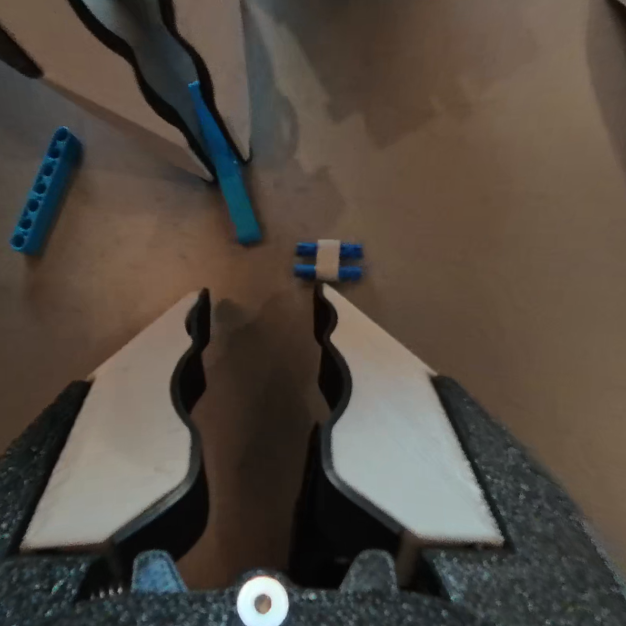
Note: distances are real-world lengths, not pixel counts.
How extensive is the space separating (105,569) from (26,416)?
130mm

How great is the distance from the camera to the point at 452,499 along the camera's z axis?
69mm

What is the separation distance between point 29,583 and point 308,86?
0.586 feet

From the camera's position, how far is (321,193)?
6.49 inches

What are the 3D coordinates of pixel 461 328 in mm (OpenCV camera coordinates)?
(50, 6, 152)

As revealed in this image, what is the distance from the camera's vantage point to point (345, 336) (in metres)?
0.11

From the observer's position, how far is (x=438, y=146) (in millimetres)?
165

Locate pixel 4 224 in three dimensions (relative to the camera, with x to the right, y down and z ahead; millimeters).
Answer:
(-135, -38, 173)

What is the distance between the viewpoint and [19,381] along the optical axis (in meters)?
0.16

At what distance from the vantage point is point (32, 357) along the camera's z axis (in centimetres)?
16.1

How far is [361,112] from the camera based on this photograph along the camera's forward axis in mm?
170

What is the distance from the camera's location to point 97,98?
0.12 m

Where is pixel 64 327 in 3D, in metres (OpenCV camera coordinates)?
(-0.102, 0.006, 0.162)

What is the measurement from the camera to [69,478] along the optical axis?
66 mm
